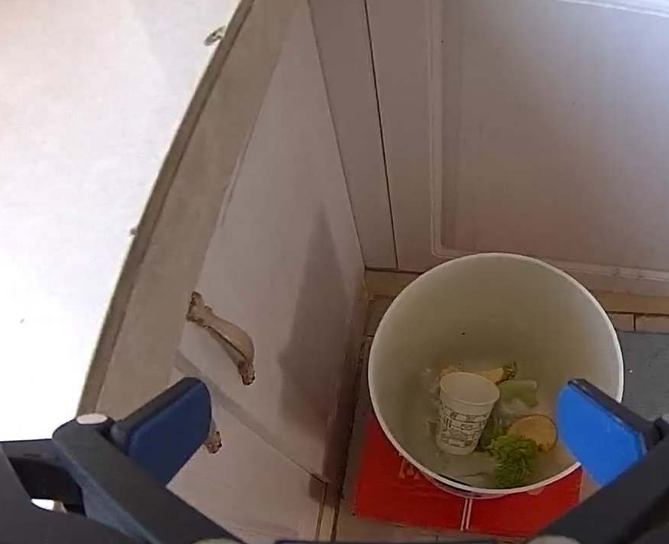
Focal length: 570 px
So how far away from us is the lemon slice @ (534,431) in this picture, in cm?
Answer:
It's 67.2 cm away.
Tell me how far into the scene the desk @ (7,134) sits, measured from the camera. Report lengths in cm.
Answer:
It's roughly 24.1 cm from the lens.
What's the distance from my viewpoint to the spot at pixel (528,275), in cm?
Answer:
Looks like 57.2 cm.
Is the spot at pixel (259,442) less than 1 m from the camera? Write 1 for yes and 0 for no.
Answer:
1
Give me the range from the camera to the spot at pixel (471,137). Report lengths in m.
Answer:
The spot at pixel (471,137) sits about 0.667 m away.
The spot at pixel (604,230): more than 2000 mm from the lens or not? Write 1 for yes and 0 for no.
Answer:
0
